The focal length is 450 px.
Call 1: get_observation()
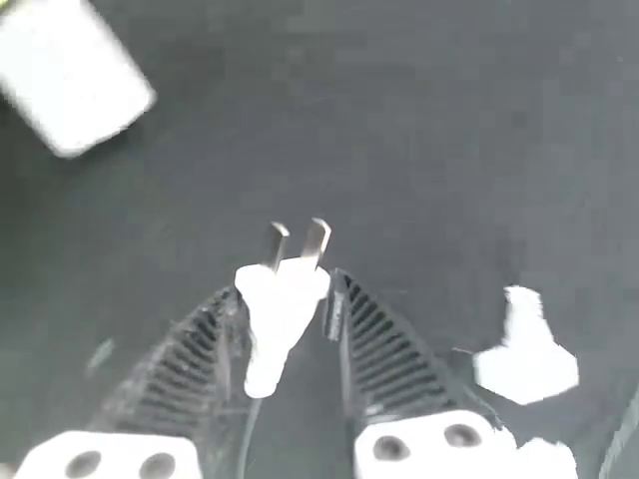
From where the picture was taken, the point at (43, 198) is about 7.6 inches away.
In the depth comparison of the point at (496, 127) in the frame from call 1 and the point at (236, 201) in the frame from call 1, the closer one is the point at (236, 201) in the frame from call 1.
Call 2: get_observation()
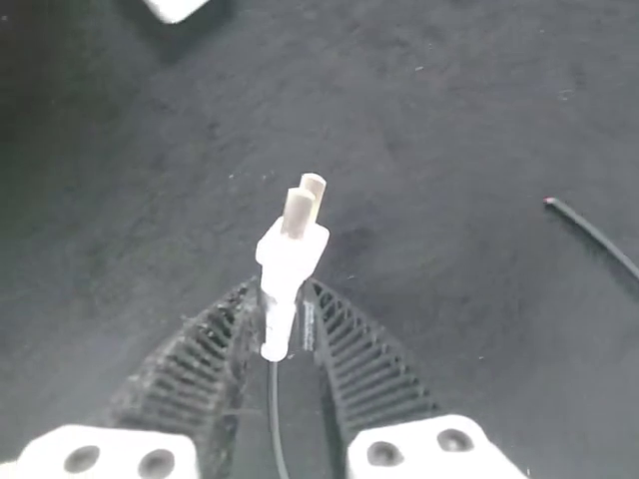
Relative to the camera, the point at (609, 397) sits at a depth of 7.9 inches.
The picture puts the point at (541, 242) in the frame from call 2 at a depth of 7.2 inches.
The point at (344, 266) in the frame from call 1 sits 9.8 inches from the camera.
